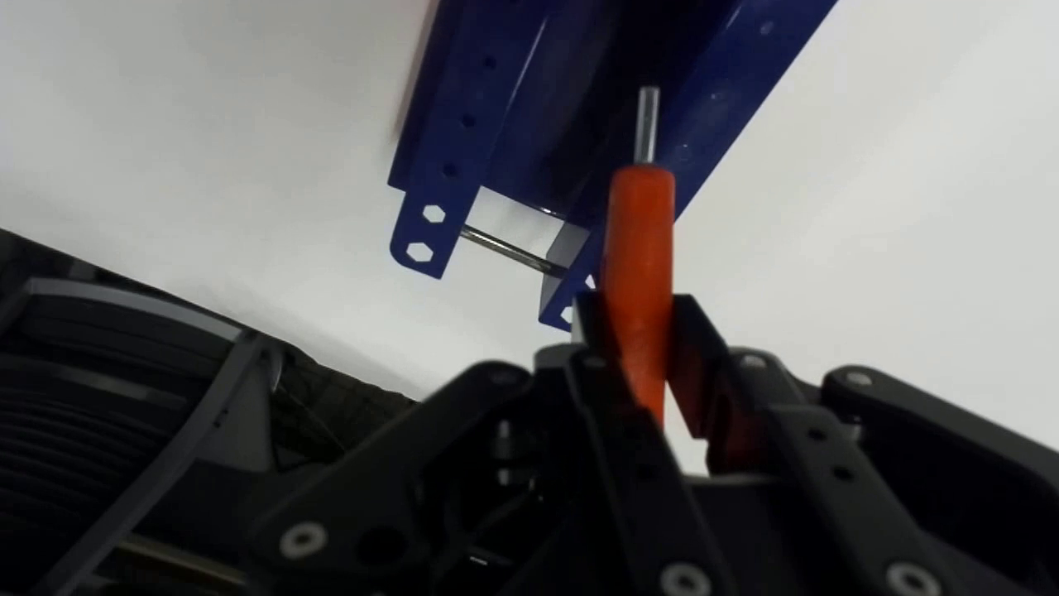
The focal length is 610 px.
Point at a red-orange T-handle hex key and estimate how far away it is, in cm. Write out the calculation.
Location: (638, 245)
Edge pixels: (604, 254), (671, 256)
Span in pixels = √((671 - 604)² + (256 - 254)²) = 67 px
True span ≈ 1.8 cm
Depth = focal length · true span / span in pixels = 610 · 1.8 / 67 = 16.4 cm
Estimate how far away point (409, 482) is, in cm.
9.0
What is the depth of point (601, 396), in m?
0.10
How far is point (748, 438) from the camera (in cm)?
10.2
